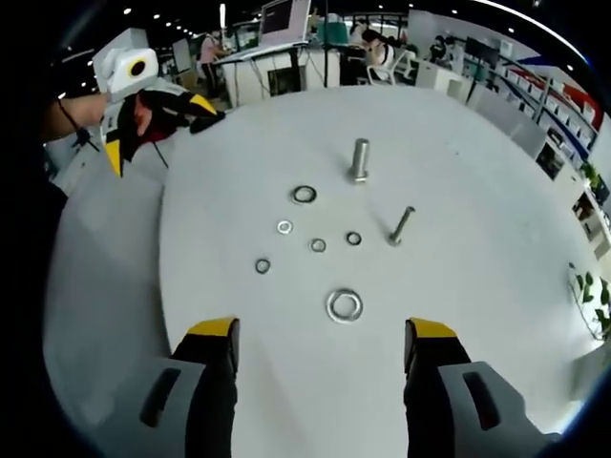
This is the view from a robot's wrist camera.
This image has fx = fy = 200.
From the look of it, the washer at [347, 293] is 19 centimetres from the camera.
A gripper closing on the washer at [347, 293] needs an opening of about 3 centimetres.
